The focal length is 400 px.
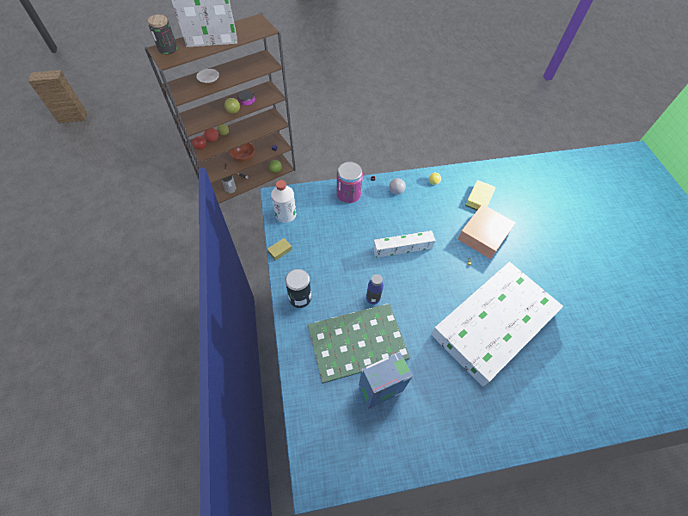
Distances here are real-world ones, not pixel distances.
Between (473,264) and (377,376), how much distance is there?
546 millimetres

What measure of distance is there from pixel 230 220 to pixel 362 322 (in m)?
1.479

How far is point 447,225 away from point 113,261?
1.832 metres

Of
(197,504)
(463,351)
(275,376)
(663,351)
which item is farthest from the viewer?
(275,376)

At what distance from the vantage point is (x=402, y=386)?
3.207 feet

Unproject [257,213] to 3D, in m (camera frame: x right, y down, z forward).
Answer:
(-0.515, -0.264, 2.409)

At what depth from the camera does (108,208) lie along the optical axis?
2401 mm

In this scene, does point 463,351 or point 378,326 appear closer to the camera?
point 463,351

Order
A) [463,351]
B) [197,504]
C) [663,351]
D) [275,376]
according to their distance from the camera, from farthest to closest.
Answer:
[275,376]
[197,504]
[663,351]
[463,351]

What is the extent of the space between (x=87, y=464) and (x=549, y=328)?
188.0 cm

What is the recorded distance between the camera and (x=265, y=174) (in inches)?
100.97

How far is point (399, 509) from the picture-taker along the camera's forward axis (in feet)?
5.400

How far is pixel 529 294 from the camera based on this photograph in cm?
116.1

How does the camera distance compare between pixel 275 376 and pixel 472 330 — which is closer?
pixel 472 330

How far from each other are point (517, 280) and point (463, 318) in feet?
0.707

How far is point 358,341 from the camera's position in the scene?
1.121m

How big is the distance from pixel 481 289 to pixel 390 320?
278 mm

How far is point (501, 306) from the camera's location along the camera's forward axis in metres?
1.139

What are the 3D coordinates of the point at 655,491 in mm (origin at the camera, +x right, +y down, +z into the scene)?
(1313, 983, 1703)

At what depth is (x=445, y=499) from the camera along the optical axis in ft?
5.475

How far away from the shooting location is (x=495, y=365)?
1.051 m

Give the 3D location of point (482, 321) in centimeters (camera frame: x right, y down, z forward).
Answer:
(38.3, 17.4, 111.5)

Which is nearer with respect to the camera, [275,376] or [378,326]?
[378,326]
